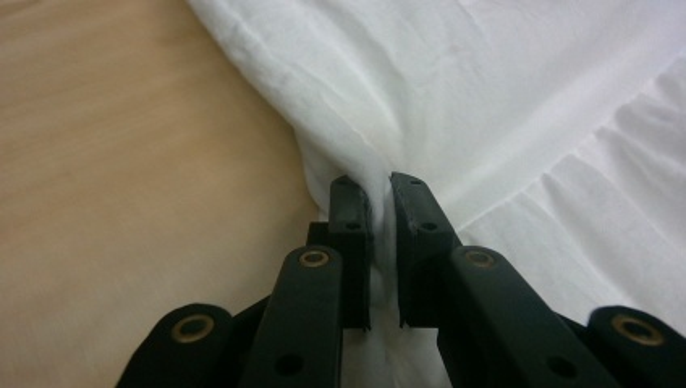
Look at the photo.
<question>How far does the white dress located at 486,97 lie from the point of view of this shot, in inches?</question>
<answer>5.8 inches.</answer>
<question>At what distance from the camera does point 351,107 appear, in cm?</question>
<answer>Depth: 13.3 centimeters.</answer>
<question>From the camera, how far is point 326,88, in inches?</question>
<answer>5.3 inches.</answer>
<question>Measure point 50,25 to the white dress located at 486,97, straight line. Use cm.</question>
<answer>Estimated: 19.5 centimeters.</answer>
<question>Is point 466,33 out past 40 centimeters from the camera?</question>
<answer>nope</answer>
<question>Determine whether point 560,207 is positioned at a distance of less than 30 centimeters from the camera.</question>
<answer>yep</answer>
